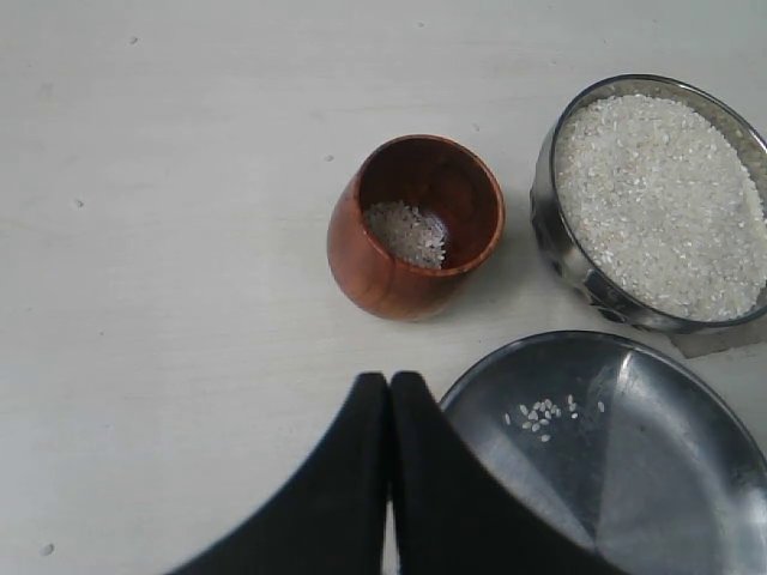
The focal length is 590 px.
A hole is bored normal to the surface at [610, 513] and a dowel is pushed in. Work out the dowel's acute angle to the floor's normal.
2°
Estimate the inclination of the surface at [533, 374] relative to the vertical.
65°
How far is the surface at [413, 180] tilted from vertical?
7°
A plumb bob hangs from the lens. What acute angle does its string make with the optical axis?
23°
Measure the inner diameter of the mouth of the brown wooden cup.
6.3 centimetres
